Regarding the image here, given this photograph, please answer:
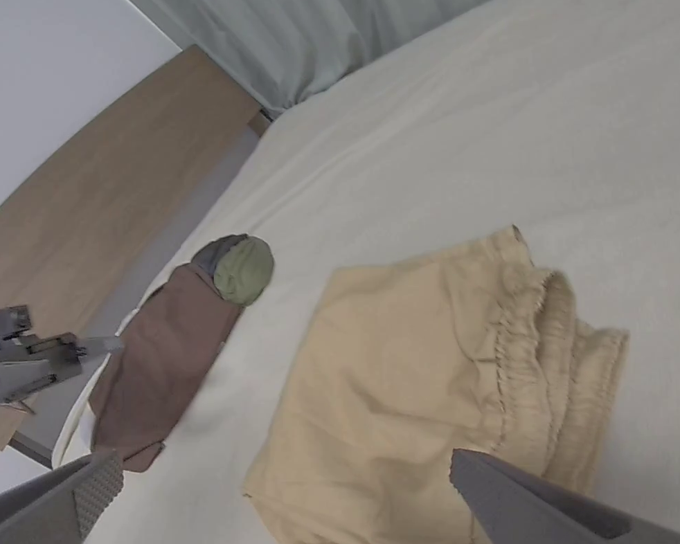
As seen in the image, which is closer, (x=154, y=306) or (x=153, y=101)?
(x=154, y=306)

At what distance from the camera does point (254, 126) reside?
1.400 meters

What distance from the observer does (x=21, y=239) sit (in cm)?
72.3

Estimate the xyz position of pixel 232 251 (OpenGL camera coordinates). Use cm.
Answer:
(-18.8, 3.6, -61.1)

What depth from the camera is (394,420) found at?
24.3cm

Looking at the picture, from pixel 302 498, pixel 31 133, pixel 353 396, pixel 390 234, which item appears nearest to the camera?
pixel 302 498

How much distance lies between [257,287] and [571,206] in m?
0.414

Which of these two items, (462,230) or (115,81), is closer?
(462,230)

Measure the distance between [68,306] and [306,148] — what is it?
2.510 ft

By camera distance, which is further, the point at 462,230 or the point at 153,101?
the point at 153,101

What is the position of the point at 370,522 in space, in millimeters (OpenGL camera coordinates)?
(22, -146, -185)

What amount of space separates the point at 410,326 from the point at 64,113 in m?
1.247

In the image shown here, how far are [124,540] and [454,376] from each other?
0.435 m

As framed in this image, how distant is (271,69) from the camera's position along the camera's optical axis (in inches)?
50.14

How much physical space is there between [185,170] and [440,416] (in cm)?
115.4

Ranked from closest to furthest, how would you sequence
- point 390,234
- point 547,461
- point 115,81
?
point 547,461 → point 390,234 → point 115,81

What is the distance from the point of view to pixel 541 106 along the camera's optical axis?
398 millimetres

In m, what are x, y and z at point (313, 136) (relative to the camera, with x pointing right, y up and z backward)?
(-0.064, 0.354, -0.909)

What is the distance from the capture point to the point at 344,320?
33.7 centimetres

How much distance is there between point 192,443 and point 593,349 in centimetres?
42.0

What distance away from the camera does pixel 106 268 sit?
88.5cm

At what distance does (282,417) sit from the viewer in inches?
10.93

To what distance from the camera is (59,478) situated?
0.059m
